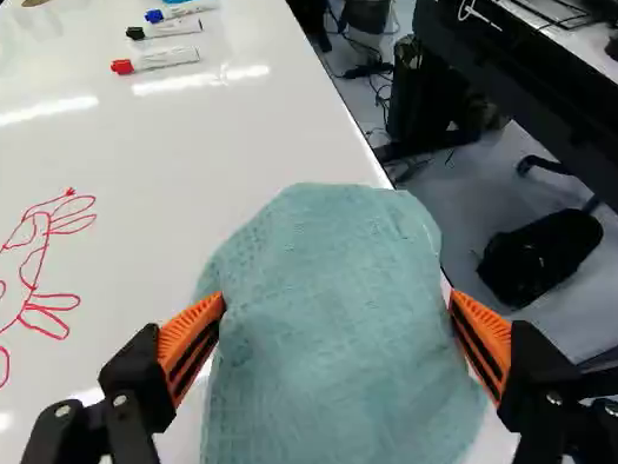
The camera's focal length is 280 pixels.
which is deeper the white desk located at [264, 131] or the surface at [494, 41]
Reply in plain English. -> That's the surface at [494, 41].
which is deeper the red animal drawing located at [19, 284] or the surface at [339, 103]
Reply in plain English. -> That's the surface at [339, 103].
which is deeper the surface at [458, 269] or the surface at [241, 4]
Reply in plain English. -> That's the surface at [458, 269].
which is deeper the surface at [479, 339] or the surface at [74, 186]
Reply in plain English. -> That's the surface at [74, 186].
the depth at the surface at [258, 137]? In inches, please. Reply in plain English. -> Maybe 13.1 inches.
